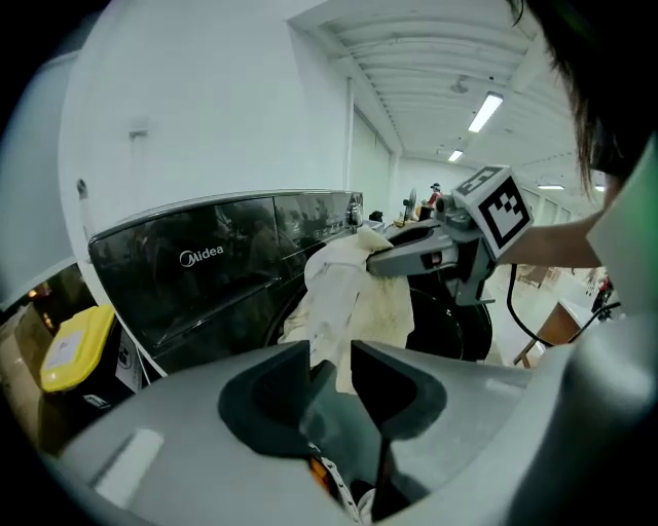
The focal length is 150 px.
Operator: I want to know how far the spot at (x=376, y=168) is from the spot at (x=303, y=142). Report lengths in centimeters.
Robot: 280.2
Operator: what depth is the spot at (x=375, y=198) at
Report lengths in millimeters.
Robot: 3618
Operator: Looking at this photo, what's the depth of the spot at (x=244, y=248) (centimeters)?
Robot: 17.0
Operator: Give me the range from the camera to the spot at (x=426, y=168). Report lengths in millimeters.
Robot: 4112
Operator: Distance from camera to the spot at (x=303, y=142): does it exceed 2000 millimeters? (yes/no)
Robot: no
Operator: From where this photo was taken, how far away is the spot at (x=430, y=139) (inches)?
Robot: 115.2
